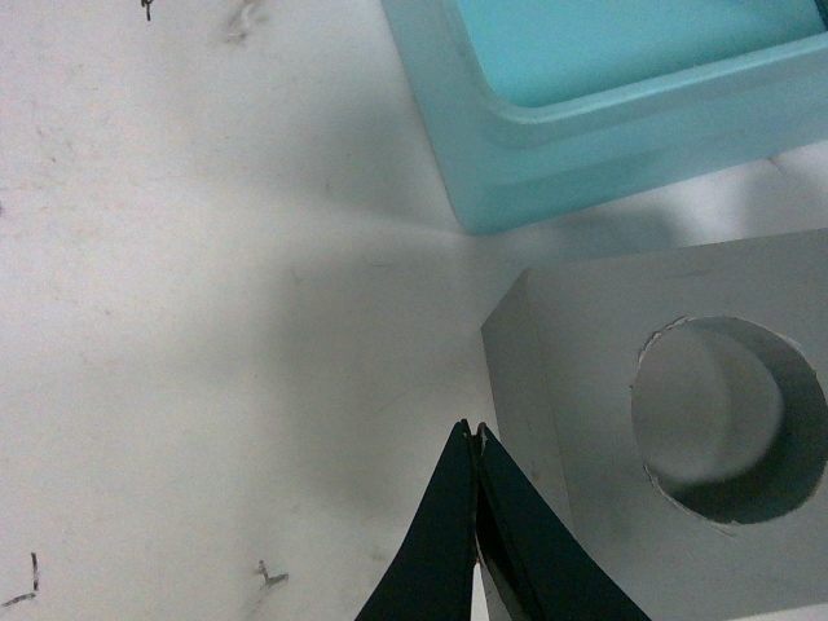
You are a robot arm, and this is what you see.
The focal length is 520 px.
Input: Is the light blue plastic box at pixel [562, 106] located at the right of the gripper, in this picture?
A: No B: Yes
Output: B
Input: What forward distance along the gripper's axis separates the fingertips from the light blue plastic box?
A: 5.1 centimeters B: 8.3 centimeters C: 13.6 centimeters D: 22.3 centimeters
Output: A
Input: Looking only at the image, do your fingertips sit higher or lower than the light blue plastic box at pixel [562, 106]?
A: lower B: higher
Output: A
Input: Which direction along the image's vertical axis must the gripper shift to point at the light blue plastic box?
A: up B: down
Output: A
